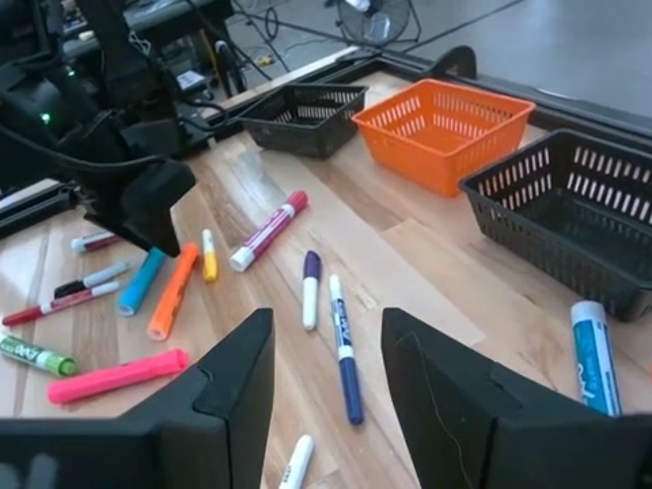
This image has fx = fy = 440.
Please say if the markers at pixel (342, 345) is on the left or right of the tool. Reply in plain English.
To bring the tool in line with the markers at pixel (342, 345), nudge it right.
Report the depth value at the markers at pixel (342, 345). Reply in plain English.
In this image, the depth of the markers at pixel (342, 345) is roughly 0.321 metres.
